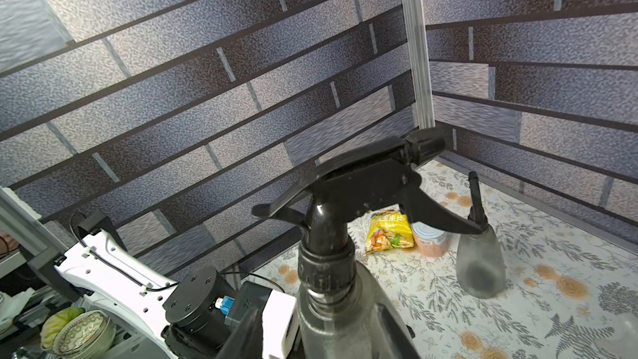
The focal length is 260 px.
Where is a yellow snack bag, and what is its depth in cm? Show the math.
Pixel: (389, 233)
Endpoints: (368, 232), (410, 227)
Span in the image = sqrt((410 - 368)**2 + (232 - 227)**2) = 42 px
True span ~ 10.2 cm
Depth = focal length * true span / span in the image = 260 * 10.2 / 42 = 63.1 cm
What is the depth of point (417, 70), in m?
0.789
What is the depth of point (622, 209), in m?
0.503
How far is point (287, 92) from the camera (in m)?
0.667
